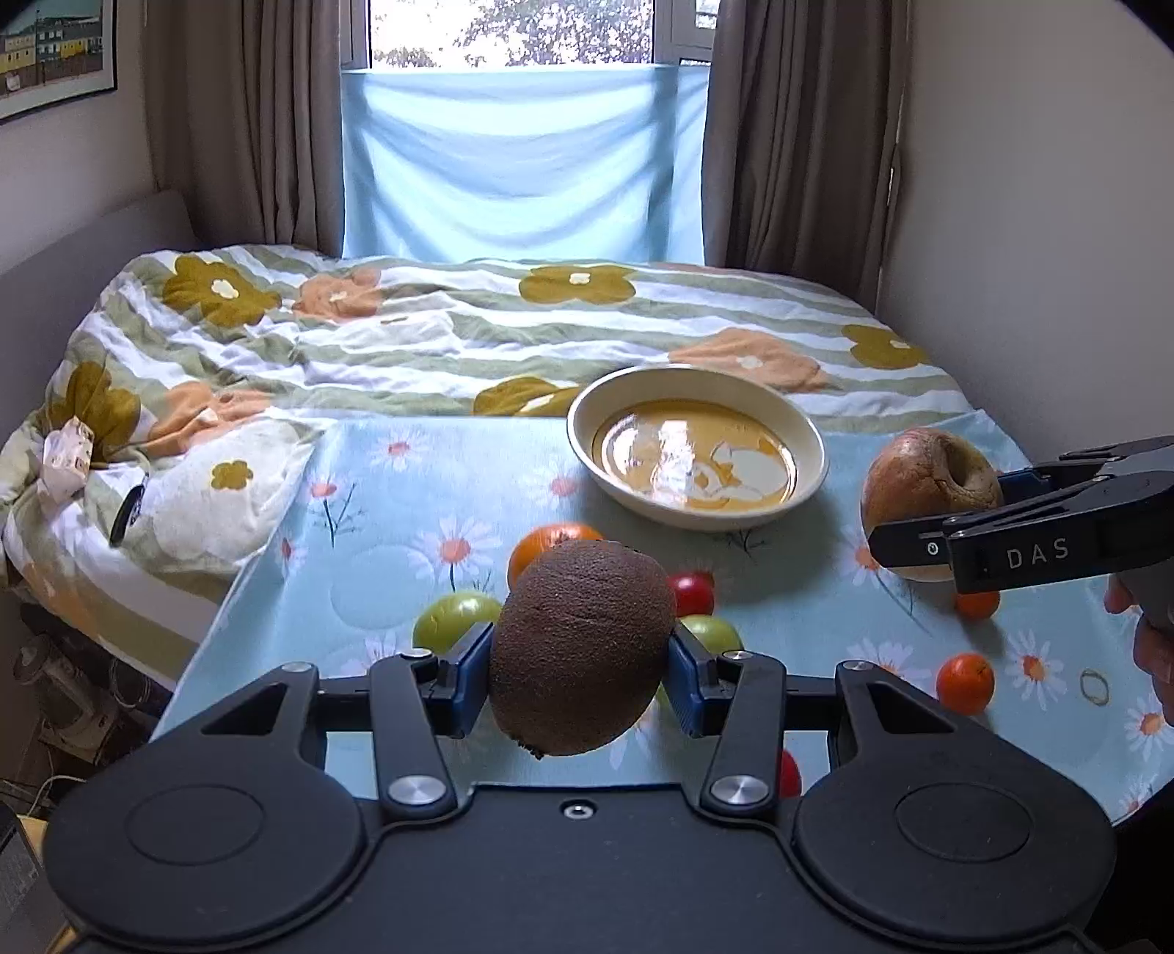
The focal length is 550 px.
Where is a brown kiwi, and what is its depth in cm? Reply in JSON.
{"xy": [580, 634], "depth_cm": 12.6}
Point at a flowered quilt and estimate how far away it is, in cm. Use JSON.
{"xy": [205, 369], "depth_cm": 90.6}
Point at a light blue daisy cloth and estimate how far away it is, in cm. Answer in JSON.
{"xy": [405, 511], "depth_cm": 38.4}
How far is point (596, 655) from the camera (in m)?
0.12
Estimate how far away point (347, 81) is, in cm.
115.6
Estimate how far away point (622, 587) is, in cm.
13.4
